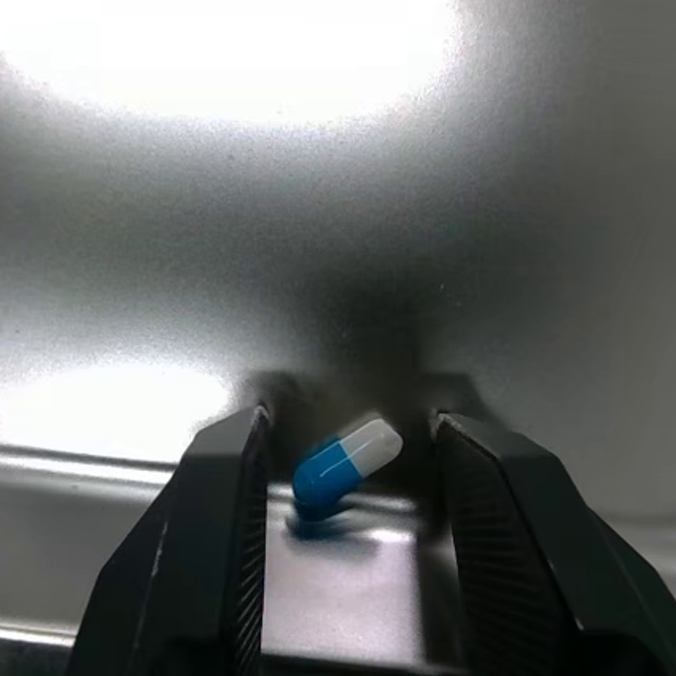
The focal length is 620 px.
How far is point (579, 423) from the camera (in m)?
0.106
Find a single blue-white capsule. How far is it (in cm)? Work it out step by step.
Pixel: (349, 462)
Edge pixels: (297, 499), (391, 428)
Size in the image = √((391 - 297)² + (499 - 428)²) = 118 px
True size ≈ 2.0 cm
Depth = focal length × true size / size in the image = 620 × 2.0 / 118 = 10.5 cm
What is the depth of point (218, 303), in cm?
10.3
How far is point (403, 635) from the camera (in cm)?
9.1
